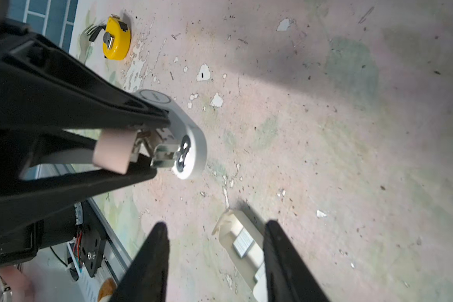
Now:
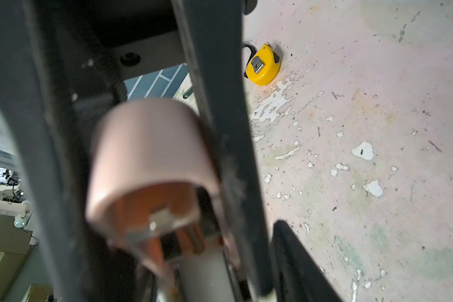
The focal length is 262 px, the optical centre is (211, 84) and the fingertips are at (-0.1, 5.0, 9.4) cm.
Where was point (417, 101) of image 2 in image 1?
[225, 9]
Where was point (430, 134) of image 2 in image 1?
[238, 33]
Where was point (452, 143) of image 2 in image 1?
[251, 32]
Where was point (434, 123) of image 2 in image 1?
[238, 22]
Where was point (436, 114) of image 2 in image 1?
[237, 13]
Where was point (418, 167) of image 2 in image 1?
[237, 64]
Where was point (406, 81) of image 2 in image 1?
out of view
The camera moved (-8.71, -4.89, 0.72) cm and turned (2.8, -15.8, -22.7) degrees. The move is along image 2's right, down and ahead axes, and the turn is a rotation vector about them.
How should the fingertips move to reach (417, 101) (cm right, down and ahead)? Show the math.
Match in image 1: (225, 9)
Lens distortion: small
Without the rotation = (225, 9) rotated by (-2.8, 15.8, 22.7) degrees = (326, 44)
Parallax in x = 326 − 417 = -91 px
Pixels from centre = 326 − 211 = 115 px
Depth = (focal length × move right − pixels from centre × move ahead) ÷ parallax = (262 × (-8.71) − 115 × 0.72) ÷ (-91) = (-2282.02 − 82.8) ÷ (-91) = -2364.82 ÷ (-91) = 26.0 cm
Right of the camera ≈ 20.5 cm
Down from the camera ≈ 1.5 cm
From the fingertips = (right, down, depth) − fingertips = (20.5, 1.5, 26.0) − (-0.1, 5.0, 9.4) = (20.6, -3.5, 16.6) cm
Between the fingers? no
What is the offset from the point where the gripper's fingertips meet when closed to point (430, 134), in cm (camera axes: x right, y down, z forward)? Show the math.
Match in image 1: (238, 33)
Lens distortion: small
Without the rotation = (238, 33) rotated by (-2.8, 15.8, 22.7) degrees = (330, 73)
Parallax in x = 330 − 430 = -100 px
Pixels from centre = 330 − 211 = 119 px
Depth = (focal length × move right − pixels from centre × move ahead) ÷ parallax = (262 × (-8.71) − 119 × 0.72) ÷ (-100) = (-2282.02 − 85.68) ÷ (-100) = -2367.7 ÷ (-100) = 23.7 cm
Right of the camera ≈ 19.8 cm
Down from the camera ≈ 4.1 cm
From the fingertips = (right, down, depth) − fingertips = (19.8, 4.1, 23.7) − (-0.1, 5.0, 9.4) = (19.9, -0.9, 14.3) cm
Between the fingers? no
